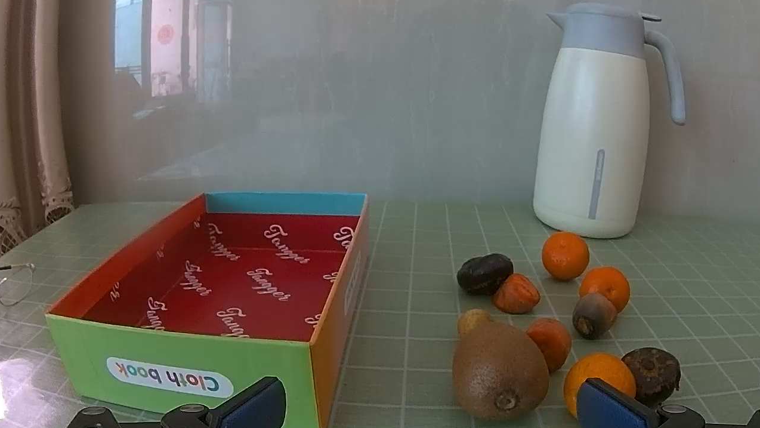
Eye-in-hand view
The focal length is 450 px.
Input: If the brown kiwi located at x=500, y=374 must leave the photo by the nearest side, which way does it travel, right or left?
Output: Right
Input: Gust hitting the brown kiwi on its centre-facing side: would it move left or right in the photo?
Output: Right
